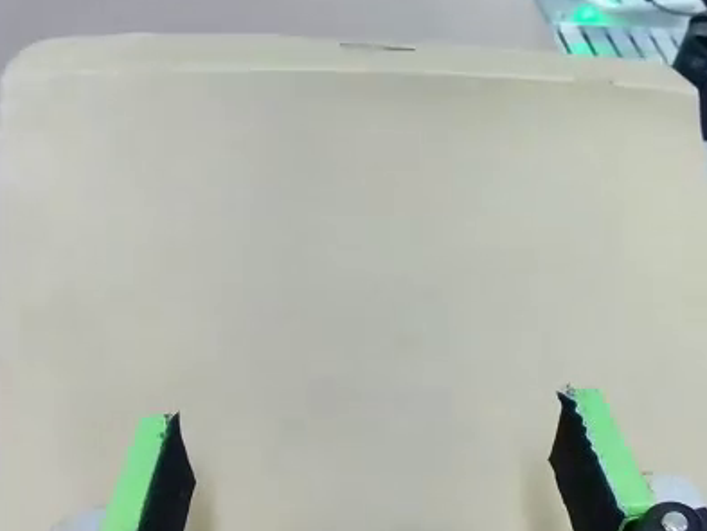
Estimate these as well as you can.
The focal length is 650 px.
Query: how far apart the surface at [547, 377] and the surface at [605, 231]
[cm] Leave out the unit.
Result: 7.6
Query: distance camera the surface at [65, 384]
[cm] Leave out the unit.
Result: 16.2
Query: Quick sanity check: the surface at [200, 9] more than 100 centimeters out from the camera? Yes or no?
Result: no
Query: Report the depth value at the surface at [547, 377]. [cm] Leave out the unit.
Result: 17.6
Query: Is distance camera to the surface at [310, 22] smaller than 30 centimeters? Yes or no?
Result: no
